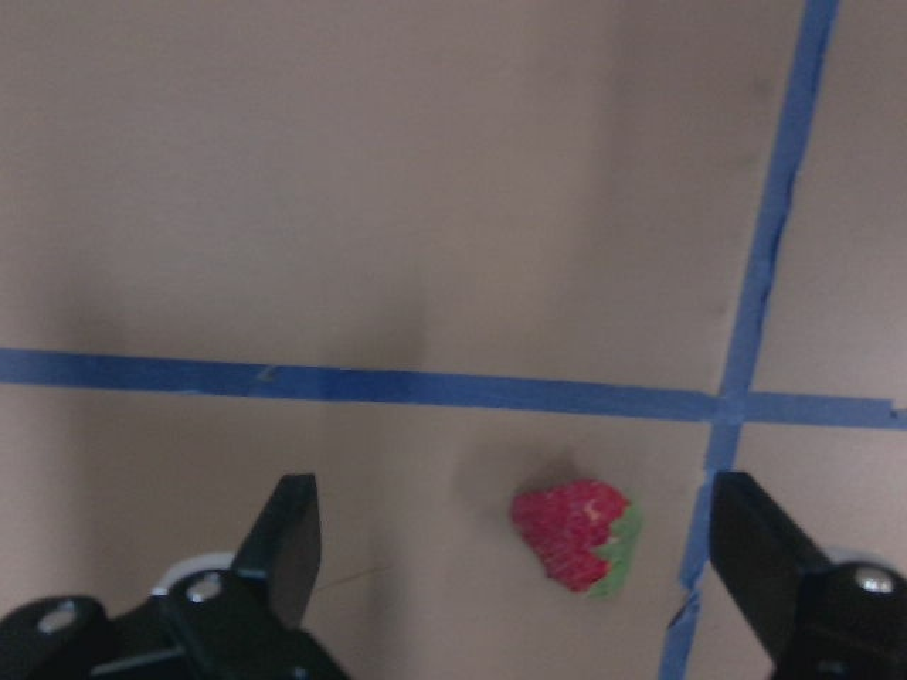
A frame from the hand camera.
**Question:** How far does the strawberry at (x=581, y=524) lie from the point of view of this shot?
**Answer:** It's about 7.0 inches away.

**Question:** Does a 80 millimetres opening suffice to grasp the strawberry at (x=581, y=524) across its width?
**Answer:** Yep

